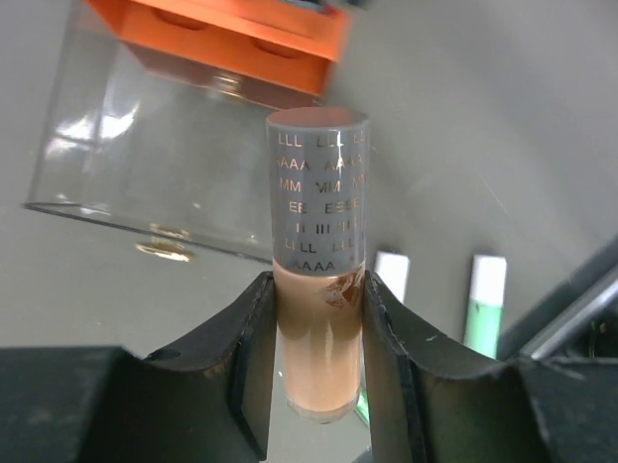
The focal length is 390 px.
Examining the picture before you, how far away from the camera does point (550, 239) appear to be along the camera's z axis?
407 millimetres

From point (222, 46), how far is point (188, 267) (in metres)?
0.20

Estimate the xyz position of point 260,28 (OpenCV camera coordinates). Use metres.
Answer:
(-0.029, -0.123, 0.233)

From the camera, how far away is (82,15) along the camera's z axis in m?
0.36

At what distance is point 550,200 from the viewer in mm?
406

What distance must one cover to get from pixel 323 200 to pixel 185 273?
0.29m

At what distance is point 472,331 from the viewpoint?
1.241 feet

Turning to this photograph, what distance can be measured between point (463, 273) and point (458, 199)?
3.02 inches

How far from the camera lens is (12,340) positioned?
1.204 feet

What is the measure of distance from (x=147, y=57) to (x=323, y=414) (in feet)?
1.14

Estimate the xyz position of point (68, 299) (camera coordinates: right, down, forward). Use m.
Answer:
(-0.228, 0.065, 0.370)

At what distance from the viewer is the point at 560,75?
1.321 ft

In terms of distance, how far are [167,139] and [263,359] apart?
31.8 centimetres

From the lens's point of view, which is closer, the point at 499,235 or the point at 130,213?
the point at 130,213

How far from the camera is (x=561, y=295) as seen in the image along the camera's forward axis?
1.349 feet

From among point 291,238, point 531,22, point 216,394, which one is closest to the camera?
point 216,394

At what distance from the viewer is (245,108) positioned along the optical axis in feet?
1.24

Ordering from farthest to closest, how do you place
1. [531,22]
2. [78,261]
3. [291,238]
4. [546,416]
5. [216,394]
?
[531,22] → [78,261] → [291,238] → [216,394] → [546,416]

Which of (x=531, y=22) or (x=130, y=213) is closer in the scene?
(x=130, y=213)

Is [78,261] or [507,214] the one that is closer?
[78,261]

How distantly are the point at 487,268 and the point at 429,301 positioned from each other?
0.07 meters

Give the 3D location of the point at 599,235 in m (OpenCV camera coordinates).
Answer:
(0.318, 0.004, 0.412)

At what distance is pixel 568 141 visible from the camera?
405mm
